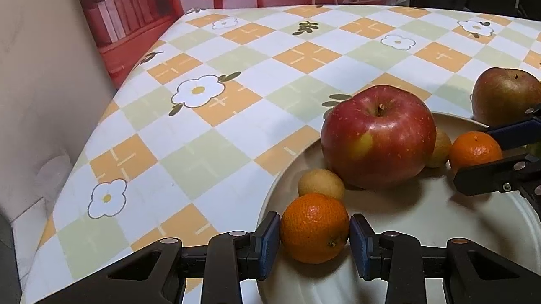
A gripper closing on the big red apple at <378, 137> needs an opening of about 0.068 m.
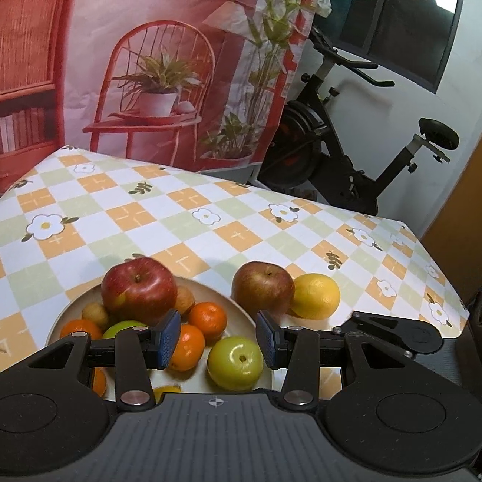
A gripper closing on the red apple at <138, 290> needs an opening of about 0.066 m.
